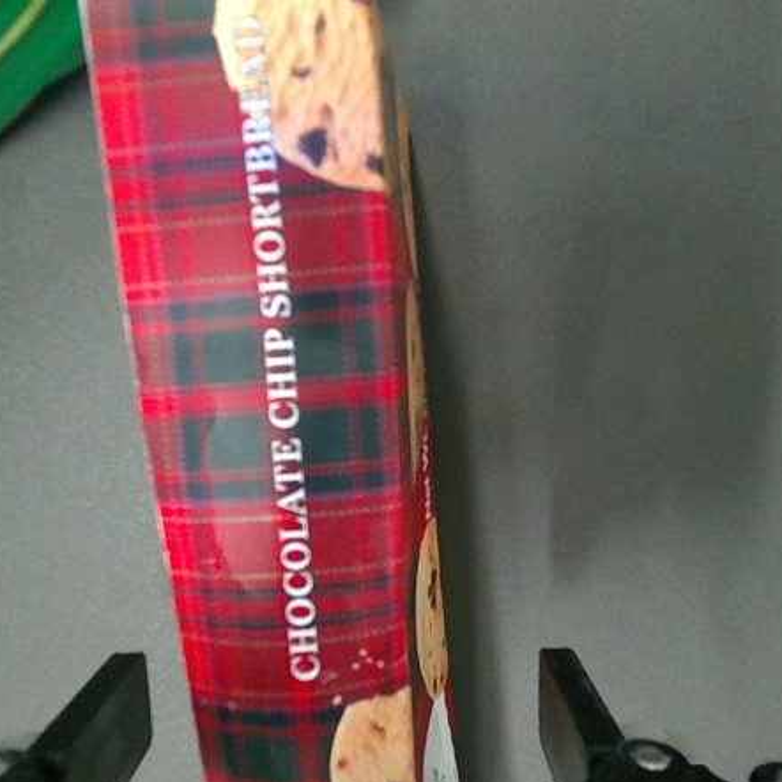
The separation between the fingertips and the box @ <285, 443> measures 8.3 centimeters.
